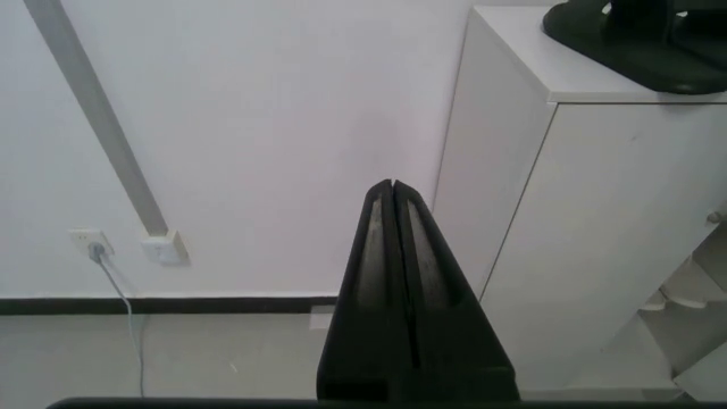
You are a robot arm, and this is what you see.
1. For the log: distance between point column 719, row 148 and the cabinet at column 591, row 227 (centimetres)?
11.8 cm.
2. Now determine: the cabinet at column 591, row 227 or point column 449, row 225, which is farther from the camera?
Point column 449, row 225.
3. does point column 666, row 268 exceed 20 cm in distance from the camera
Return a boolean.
True
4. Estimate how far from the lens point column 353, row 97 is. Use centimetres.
54.3 cm.
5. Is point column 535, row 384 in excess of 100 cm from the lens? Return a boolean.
False
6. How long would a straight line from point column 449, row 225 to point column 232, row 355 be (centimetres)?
56.0 cm.
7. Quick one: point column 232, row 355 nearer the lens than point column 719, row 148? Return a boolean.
False
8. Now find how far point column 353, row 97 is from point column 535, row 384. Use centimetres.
58.6 cm.
